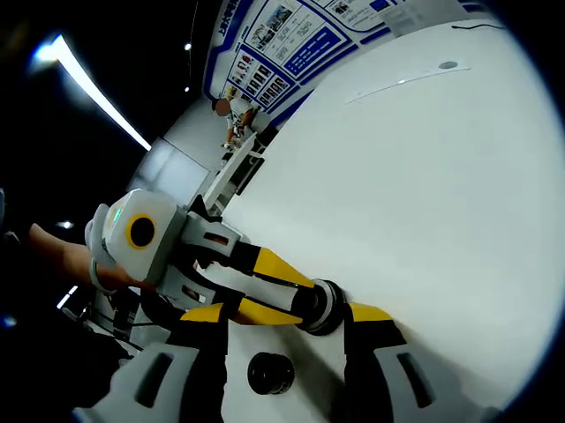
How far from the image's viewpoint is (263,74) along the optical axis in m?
2.210

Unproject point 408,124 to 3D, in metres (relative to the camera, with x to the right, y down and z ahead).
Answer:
(0.145, -0.111, 0.166)

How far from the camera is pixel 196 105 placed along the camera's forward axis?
3.464 m

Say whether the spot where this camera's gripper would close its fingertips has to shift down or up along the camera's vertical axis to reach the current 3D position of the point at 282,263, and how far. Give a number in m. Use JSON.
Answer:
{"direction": "up", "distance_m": 0.030}

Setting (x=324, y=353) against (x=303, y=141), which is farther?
(x=303, y=141)

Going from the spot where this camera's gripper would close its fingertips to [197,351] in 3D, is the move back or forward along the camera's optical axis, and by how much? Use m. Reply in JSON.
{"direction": "back", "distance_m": 0.069}

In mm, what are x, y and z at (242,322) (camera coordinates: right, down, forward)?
(-32, 75, 118)

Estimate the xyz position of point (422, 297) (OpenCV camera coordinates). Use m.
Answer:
(0.082, 0.048, 0.083)

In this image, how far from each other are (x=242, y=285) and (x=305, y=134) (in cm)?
38.0

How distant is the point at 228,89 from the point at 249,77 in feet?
2.421

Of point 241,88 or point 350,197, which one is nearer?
point 350,197

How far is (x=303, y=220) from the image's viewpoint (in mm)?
234

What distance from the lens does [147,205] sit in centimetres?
11.3

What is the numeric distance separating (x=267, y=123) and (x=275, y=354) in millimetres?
2342

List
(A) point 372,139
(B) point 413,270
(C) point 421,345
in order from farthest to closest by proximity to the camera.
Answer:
(A) point 372,139
(B) point 413,270
(C) point 421,345

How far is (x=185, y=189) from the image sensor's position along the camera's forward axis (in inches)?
146.01

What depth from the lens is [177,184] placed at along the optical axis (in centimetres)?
361.0

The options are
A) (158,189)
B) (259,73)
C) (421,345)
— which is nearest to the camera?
(421,345)

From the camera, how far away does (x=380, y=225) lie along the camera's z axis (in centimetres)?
13.9

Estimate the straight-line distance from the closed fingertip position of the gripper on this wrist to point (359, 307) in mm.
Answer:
59

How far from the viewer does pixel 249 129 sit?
2057 millimetres

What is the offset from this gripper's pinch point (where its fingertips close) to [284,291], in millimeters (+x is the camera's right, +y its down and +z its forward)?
(-5, 14, 60)

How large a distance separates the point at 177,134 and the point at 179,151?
0.422 meters

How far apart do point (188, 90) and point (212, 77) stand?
72.0 cm

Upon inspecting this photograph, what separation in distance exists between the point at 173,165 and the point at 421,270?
14.698 ft

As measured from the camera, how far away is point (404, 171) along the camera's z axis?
0.472 ft

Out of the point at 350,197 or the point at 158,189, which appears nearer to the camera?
the point at 350,197
